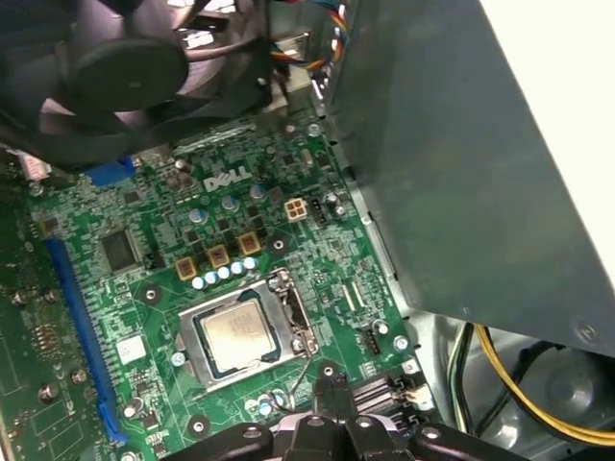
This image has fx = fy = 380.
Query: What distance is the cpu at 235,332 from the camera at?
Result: I'd estimate 202 millimetres.
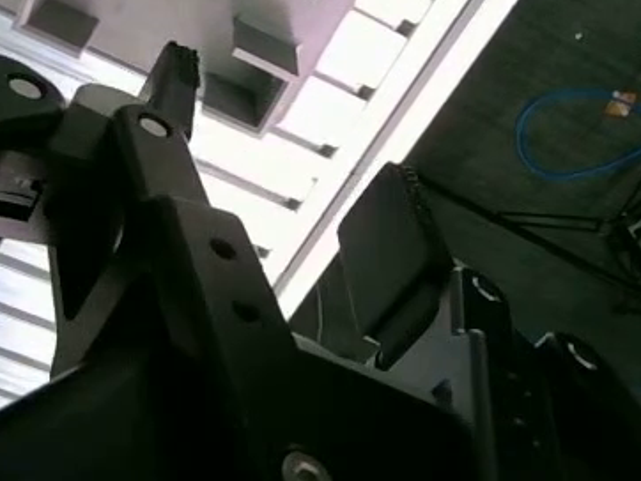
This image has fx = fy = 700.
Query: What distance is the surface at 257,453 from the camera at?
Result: I'd estimate 66 millimetres.
